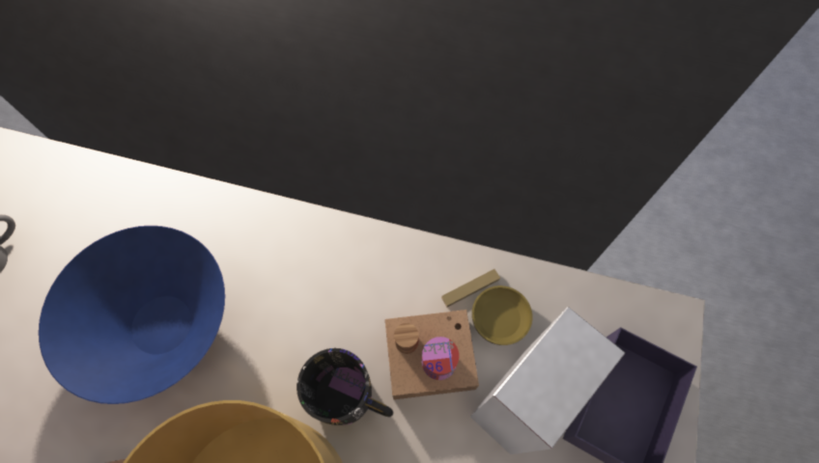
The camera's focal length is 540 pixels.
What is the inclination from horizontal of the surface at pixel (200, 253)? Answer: Approx. 50°
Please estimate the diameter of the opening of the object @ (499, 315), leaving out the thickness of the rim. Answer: Approx. 78 millimetres
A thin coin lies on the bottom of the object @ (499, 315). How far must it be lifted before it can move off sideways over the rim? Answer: Approx. 18 millimetres
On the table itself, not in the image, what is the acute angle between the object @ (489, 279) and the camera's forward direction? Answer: Approx. 63°
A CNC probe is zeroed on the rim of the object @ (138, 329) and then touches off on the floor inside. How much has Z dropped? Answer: Approx. 85 millimetres
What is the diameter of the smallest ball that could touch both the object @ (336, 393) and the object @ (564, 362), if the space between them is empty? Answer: Approx. 99 millimetres
